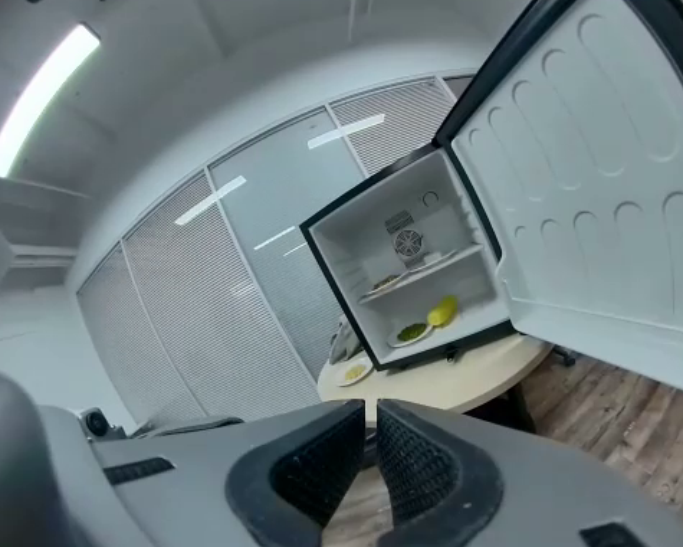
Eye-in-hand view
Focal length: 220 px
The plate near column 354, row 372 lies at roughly 696 mm from the camera.
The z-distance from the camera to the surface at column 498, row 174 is 285 mm.
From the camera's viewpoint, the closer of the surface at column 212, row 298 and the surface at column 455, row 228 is the surface at column 455, row 228.
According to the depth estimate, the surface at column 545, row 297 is 279 mm from the camera.
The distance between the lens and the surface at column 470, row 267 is 598 mm.
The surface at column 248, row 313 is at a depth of 1646 mm.
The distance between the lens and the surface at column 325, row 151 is 1614 mm.
